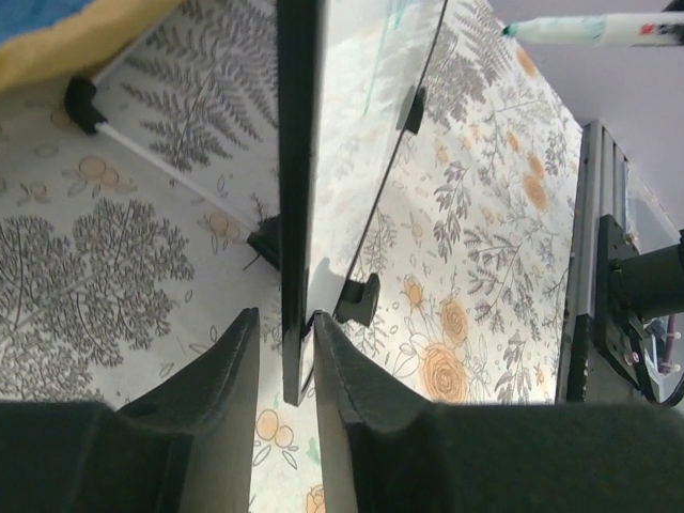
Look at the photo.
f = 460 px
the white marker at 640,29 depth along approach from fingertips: 7.2 cm.
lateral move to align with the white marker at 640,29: 11.5 cm to the right.
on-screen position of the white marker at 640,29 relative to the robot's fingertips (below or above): Above.
